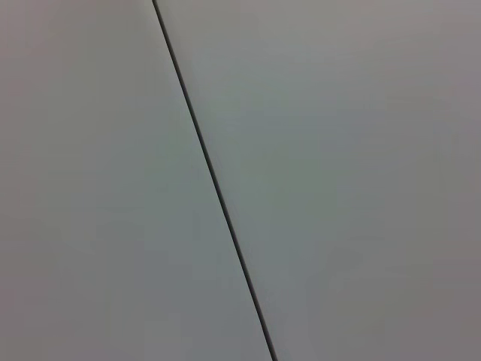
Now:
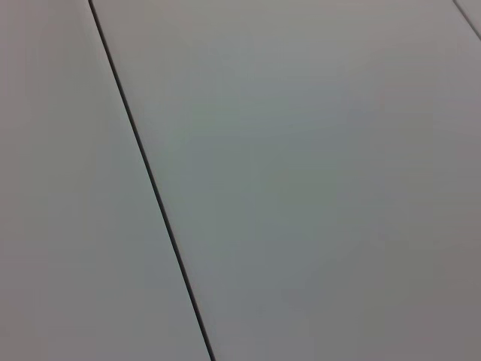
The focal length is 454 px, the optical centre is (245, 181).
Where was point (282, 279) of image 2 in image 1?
[335, 248]
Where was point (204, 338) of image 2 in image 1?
[255, 304]
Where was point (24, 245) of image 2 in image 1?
[78, 204]
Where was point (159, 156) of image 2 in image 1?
[210, 119]
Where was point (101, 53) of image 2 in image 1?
[152, 13]
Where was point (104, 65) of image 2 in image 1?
[155, 25]
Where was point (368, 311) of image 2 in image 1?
[425, 284]
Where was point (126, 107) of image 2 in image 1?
[177, 68]
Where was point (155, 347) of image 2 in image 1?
[207, 309]
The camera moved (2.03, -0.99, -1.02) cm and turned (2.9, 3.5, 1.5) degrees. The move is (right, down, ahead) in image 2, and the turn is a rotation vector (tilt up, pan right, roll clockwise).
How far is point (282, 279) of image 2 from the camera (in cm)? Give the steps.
Same point in image 1: (335, 248)
Lens distortion: small
With the camera's turn undone = (335, 248) rotated by (-2.9, -3.5, -1.5) degrees = (309, 269)
Disparity in x = 309 - 282 = 27 px
Pixels from centre = 309 - 245 = 64 px
Depth = (focal length · move right - pixels from centre · move ahead) / disparity = (454 · 2.03 - 64 · (-1.02)) / 27 = (921.62 - (-65.28)) / 27 = 986.9 / 27 = 36.6 cm
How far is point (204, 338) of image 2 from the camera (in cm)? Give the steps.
Same point in image 1: (255, 304)
Lens distortion: small
With the camera's turn undone = (255, 304) rotated by (-2.9, -3.5, -1.5) degrees = (231, 329)
Disparity in x = 231 - 204 = 27 px
Pixels from centre = 231 - 245 = -14 px
Depth = (focal length · move right - pixels from centre · move ahead) / disparity = (454 · 2.03 - (-14) · (-1.02)) / 27 = (921.62 - 14.28) / 27 = 907.34 / 27 = 33.6 cm
